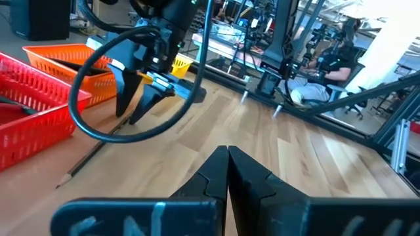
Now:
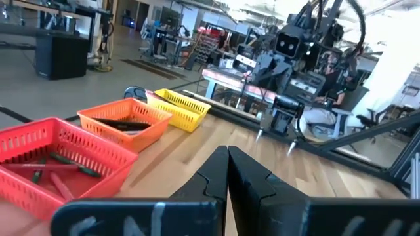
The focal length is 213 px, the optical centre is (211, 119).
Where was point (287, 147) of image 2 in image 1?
[272, 110]
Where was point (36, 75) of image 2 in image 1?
[13, 34]
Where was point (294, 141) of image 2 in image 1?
[280, 104]
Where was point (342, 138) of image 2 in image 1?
[330, 103]
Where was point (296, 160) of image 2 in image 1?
[280, 123]
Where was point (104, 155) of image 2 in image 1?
[52, 94]
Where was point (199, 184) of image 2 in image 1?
on the gripper
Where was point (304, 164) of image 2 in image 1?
[289, 126]
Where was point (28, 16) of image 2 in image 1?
out of view
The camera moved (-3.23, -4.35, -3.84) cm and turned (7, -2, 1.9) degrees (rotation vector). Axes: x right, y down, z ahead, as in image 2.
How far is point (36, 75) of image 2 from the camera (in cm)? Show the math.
Match in image 1: (13, 34)
Lens distortion: small
Without the rotation = (13, 34) rotated by (-7, 2, -1.9) degrees = (31, 71)
Parallax in x = 31 - 36 = -5 px, too small to triangulate
Estimated depth ~ 281.8 cm
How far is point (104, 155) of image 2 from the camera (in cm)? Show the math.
Match in image 1: (52, 94)
Lens distortion: small
Without the rotation = (52, 94) rotated by (-7, 2, -1.9) degrees = (64, 125)
Parallax in x = 64 - 104 = -40 px
Pixels from centre = 64 - 211 = -147 px
Depth = (focal length * move right - pixels from centre * move ahead) / parallax = (213 * (-3.23) - (-147) * (-3.84)) / (-40) = (-687.99 - 564.48) / (-40) = -1252.47 / (-40) = 31.3 cm
